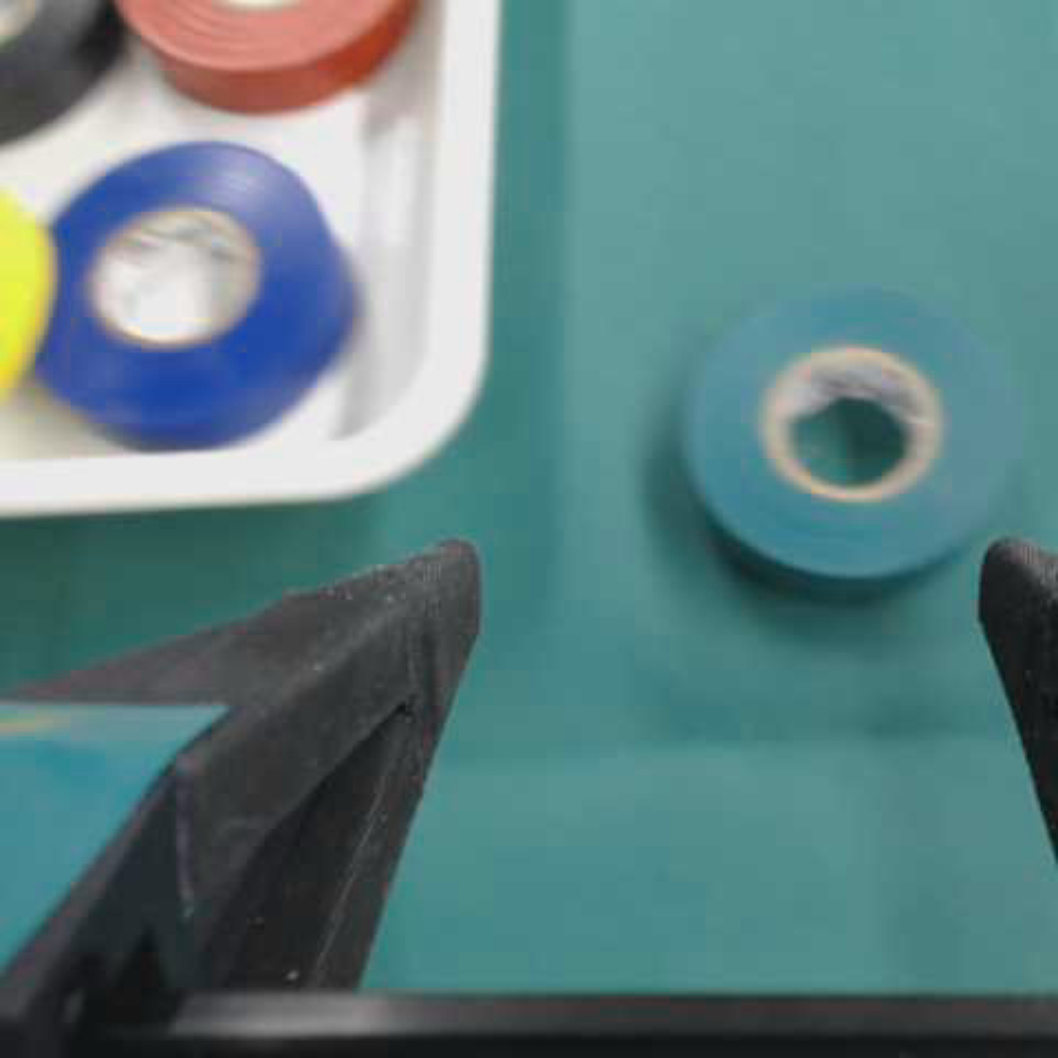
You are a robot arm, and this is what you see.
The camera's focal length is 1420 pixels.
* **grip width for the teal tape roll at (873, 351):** 2.7 inches
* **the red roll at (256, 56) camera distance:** 13.8 inches
